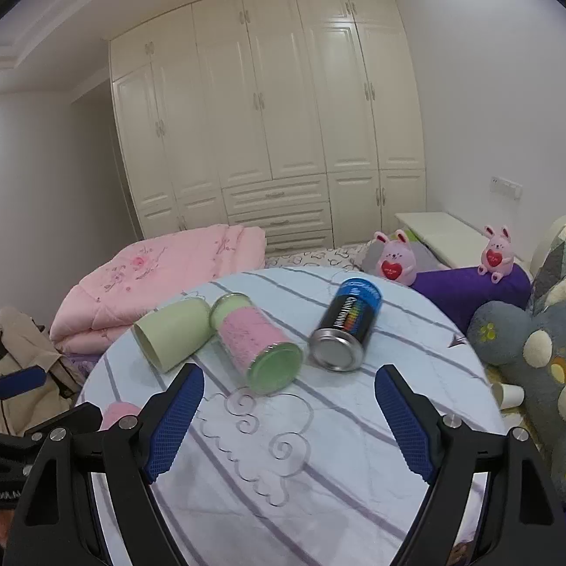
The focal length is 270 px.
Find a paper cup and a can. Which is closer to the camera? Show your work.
Paper cup: pixel (168, 335), depth ≈ 31.1 cm
Can: pixel (337, 342), depth ≈ 26.8 cm
Comparison: 26.8 < 31.1
Closer to the camera: can
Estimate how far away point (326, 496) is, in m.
0.17
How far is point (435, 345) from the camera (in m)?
0.29
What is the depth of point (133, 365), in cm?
34.6
